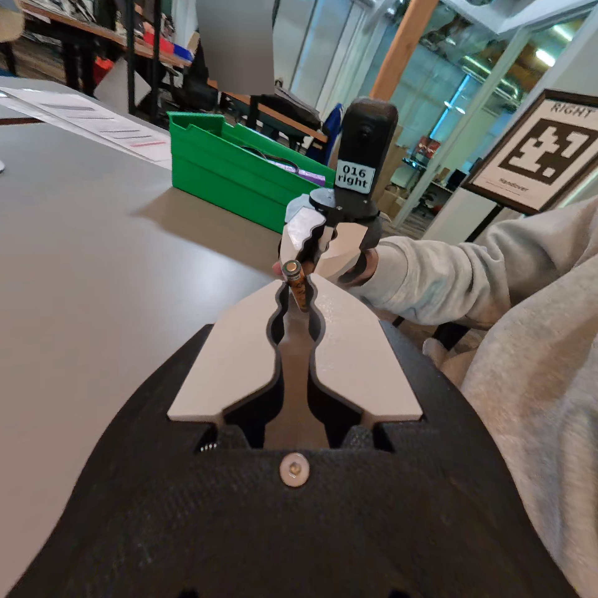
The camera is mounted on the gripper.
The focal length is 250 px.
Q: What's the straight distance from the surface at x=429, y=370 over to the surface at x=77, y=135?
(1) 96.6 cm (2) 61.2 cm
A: (2) 61.2 cm
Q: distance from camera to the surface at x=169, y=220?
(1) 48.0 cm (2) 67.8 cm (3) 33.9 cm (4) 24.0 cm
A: (3) 33.9 cm
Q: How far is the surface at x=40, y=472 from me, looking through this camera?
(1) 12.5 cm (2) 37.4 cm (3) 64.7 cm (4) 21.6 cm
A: (1) 12.5 cm
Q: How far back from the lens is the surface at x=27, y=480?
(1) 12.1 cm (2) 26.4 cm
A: (1) 12.1 cm
